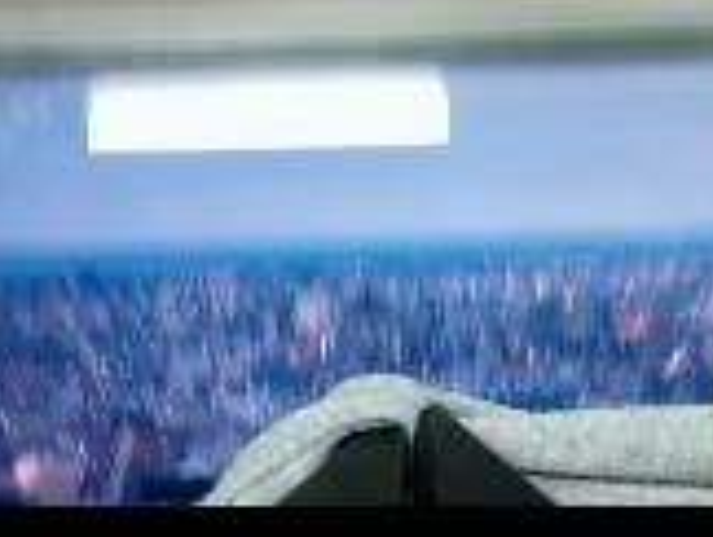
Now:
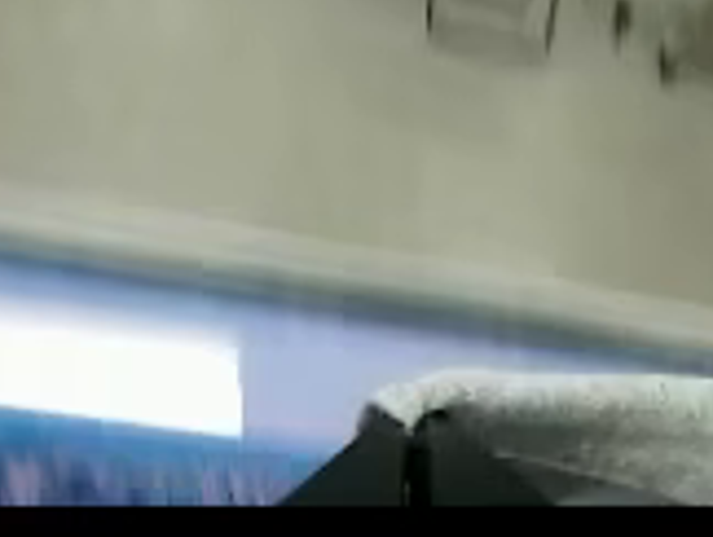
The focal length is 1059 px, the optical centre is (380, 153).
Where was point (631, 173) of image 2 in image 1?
out of view
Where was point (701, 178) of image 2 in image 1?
out of view
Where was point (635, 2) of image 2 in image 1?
out of view
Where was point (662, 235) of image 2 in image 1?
out of view
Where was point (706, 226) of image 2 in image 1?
out of view
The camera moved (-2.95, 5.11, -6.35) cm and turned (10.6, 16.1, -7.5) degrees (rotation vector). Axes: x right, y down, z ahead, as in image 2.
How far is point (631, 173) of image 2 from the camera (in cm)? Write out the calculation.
In image 1: out of view, so can't triangulate
Depth by eye: about 103.5 cm
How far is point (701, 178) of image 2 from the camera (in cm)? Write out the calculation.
In image 1: out of view, so can't triangulate
Depth by eye: about 105.5 cm
